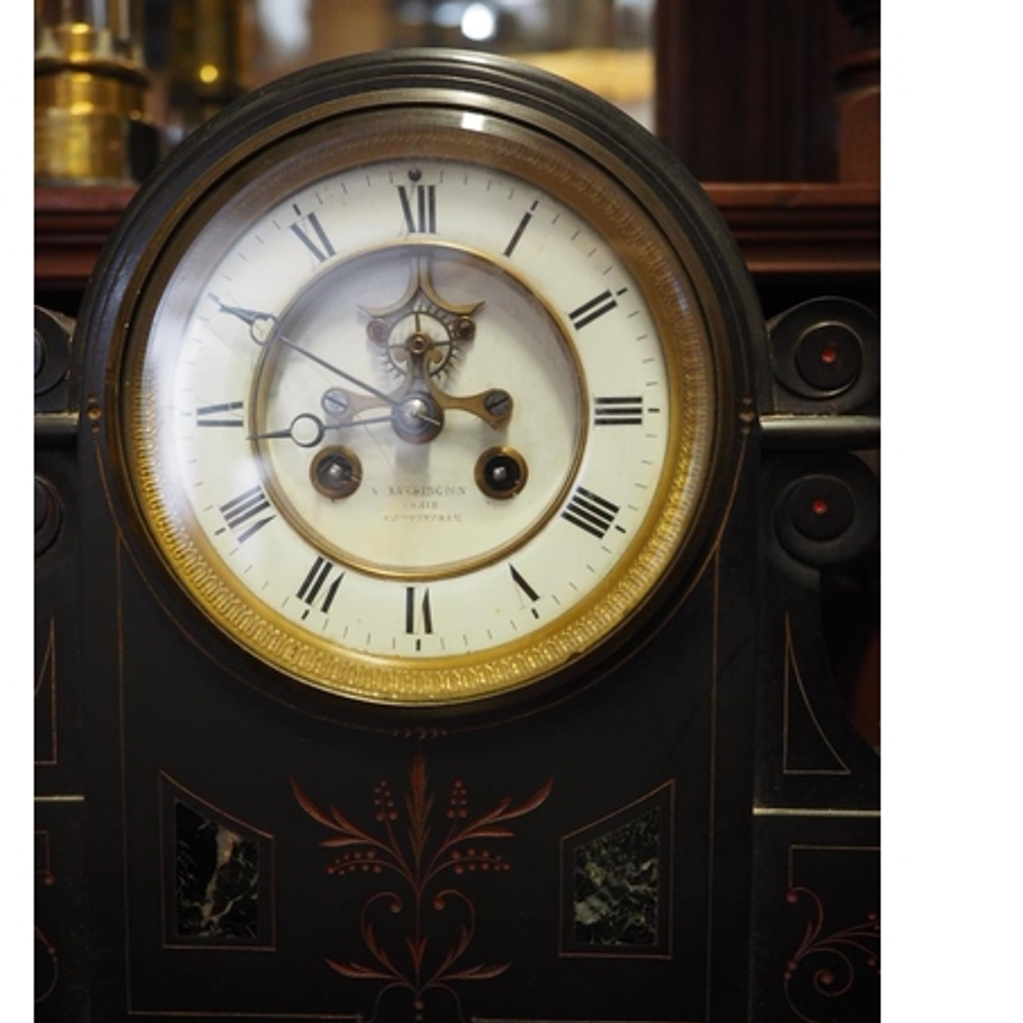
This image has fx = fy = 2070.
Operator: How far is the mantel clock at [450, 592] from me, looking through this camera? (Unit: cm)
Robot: I'd say 61.6 cm.
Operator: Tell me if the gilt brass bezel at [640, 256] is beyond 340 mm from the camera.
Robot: Yes.
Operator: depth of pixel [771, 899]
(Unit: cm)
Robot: Approximately 62.6 cm.
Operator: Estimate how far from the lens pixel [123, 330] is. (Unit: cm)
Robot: That's 61.6 cm.
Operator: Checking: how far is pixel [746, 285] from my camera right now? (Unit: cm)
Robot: 61.0 cm from the camera.
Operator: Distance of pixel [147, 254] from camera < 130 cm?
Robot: Yes.
